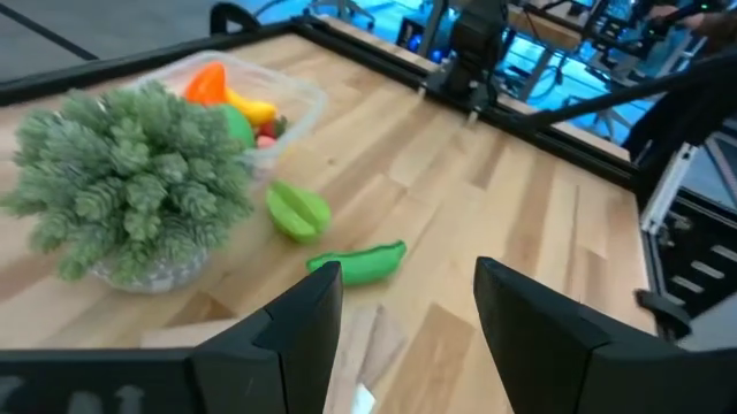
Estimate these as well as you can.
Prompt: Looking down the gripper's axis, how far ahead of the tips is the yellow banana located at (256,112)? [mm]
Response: 368 millimeters

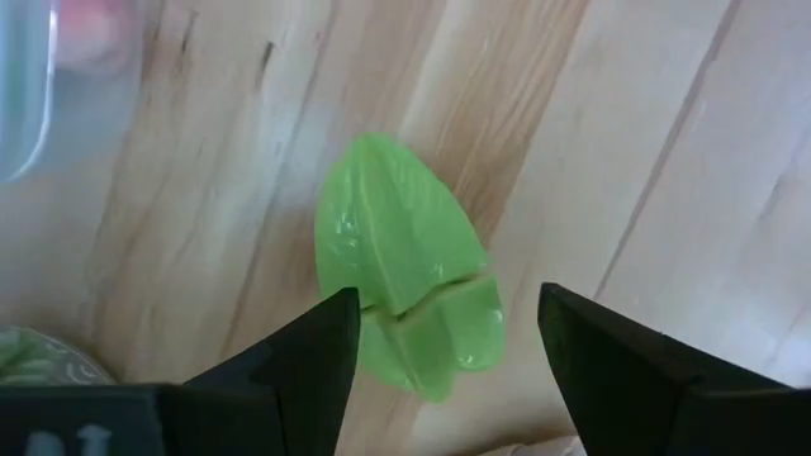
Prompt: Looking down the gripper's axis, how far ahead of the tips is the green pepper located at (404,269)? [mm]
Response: 5 millimeters

